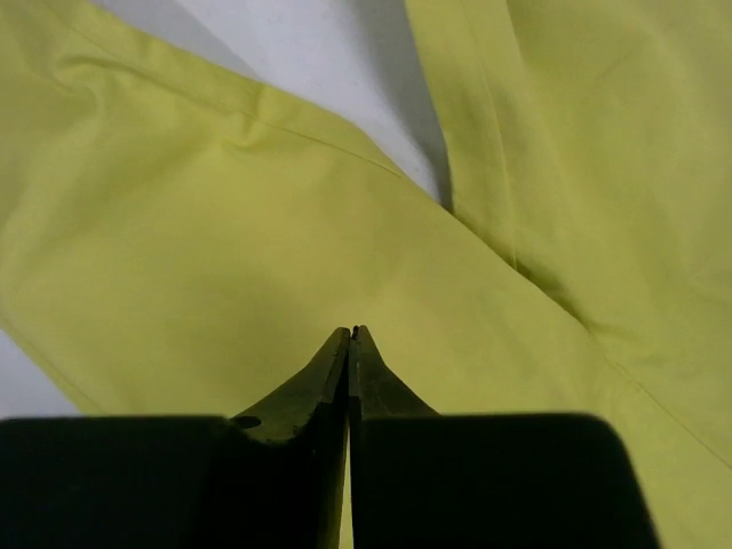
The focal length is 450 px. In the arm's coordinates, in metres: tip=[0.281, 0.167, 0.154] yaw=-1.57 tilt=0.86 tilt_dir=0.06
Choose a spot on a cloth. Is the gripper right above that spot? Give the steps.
Cloth: pixel (172, 229)
Where the gripper would land: (376, 307)
Gap right in the image ≈ -0.122 m
Gap up in the image ≈ 0.049 m
Image right, in the arm's axes = (cos(yaw), sin(yaw)) = (cos(-1.57), sin(-1.57)) = (0.001, -1.000)
Image up, in the arm's axes = (-sin(yaw), cos(yaw)) = (1.000, 0.001)
Move = gap right × image right + gap up × image up = -0.122 × (0.001, -1.000) + 0.049 × (1.000, 0.001) = (0.049, 0.122) m
Target = tip + move = (0.281, 0.167) + (0.049, 0.122) = (0.330, 0.289) m
Distance to move = √(0.049² + 0.122²) = 0.131 m
Lined up (within 0.02 m)? 0.131 ≥ 0.02, so no
